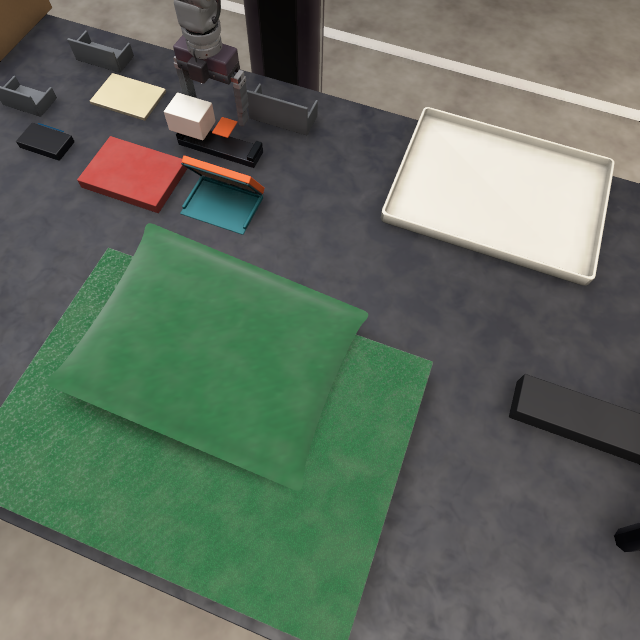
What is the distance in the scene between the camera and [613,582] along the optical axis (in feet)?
2.577

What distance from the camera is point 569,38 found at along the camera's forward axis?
263.6 centimetres

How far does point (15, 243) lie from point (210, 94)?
539 millimetres

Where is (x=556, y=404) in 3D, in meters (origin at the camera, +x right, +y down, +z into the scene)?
(0.387, 0.138, 0.864)

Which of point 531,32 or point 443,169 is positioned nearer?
point 443,169

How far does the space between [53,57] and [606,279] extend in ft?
4.375

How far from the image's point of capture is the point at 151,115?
1186mm

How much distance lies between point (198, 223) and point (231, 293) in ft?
0.855

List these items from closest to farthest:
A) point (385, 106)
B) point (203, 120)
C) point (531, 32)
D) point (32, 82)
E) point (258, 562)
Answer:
point (258, 562) < point (203, 120) < point (32, 82) < point (385, 106) < point (531, 32)

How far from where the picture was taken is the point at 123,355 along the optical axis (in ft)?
2.649

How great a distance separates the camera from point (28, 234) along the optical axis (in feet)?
3.405

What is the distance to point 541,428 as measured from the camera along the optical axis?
88.1 centimetres

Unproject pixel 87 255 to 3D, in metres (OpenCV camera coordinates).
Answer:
(-0.449, -0.124, 1.019)

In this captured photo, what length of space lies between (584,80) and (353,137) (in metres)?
1.926

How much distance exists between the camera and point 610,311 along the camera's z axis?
98.8 cm

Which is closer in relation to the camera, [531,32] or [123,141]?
[123,141]

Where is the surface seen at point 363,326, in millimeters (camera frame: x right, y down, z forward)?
(79, 12, 964)

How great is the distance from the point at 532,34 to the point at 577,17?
0.293 meters

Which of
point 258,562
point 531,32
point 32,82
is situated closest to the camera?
point 258,562

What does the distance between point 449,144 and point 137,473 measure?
907 millimetres

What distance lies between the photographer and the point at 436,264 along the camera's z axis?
1026 mm

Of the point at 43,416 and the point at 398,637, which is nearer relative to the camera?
the point at 398,637

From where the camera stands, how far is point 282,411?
0.807 m
